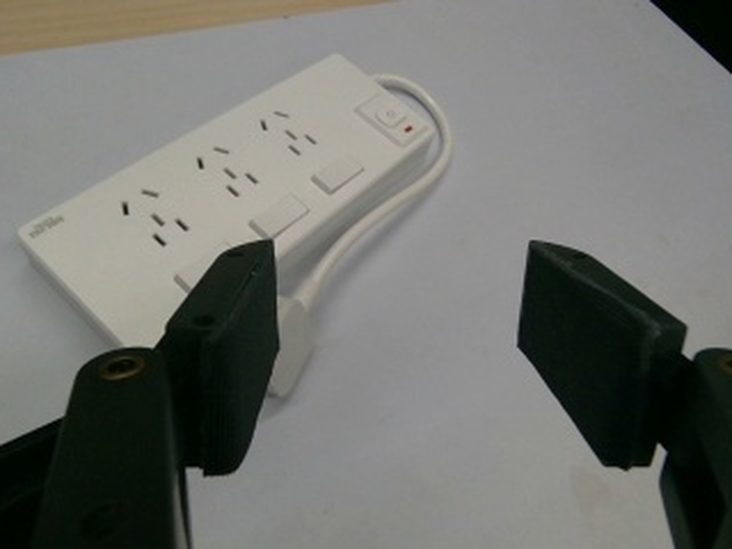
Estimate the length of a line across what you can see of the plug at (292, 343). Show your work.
Physical size ~ 4.3 cm
Endpoints: (287, 393), (297, 300)
Apparent size = sqrt((297 - 287)**2 + (393 - 300)**2) = 94 px
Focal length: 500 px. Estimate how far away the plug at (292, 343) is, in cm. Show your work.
Distance from the camera = focal length * physical size / apparent size = 500 * 4.3 / 94 = 22.9 cm
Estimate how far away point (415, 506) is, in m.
0.215
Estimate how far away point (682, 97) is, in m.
0.434
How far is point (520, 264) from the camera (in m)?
0.295
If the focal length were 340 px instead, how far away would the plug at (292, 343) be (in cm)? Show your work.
Distance from the camera = focal length * physical size / apparent size = 340 * 4.3 / 94 = 15.6 cm
